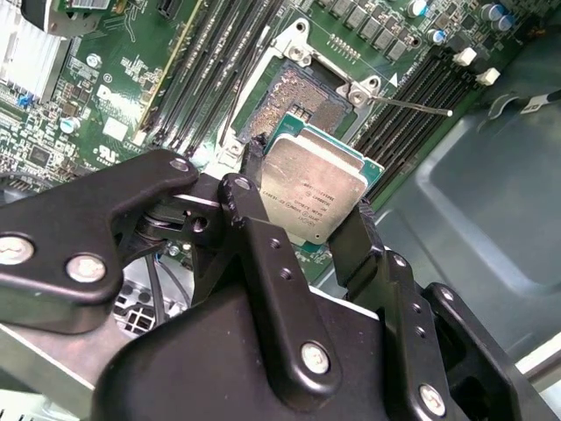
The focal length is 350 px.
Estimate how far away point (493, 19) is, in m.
0.195
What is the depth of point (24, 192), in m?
0.260
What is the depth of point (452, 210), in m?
0.199
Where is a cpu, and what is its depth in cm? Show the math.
Pixel: (314, 186)
Opposite edges: (263, 158), (351, 209)
Size in the image = sqrt((351 - 263)^2 + (209 - 158)^2) = 102 px
Actual size: about 4.3 cm
Distance from the camera = focal length * actual size / size in the image = 350 * 4.3 / 102 = 14.8 cm
